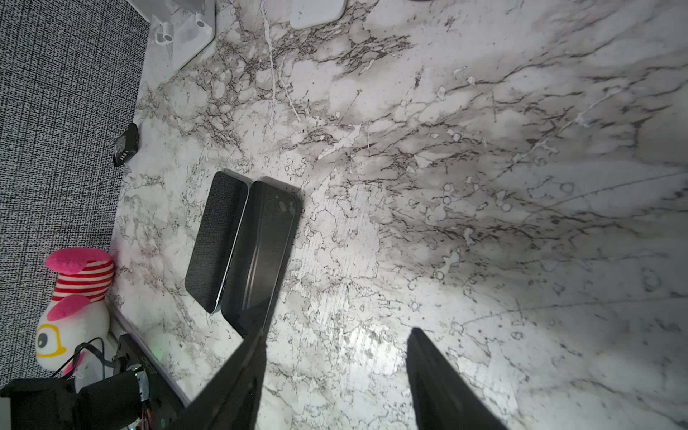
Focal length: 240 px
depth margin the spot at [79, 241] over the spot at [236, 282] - 0.240 metres
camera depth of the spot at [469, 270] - 0.152 metres
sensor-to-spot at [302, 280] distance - 0.222 metres
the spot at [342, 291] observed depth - 0.198 metres
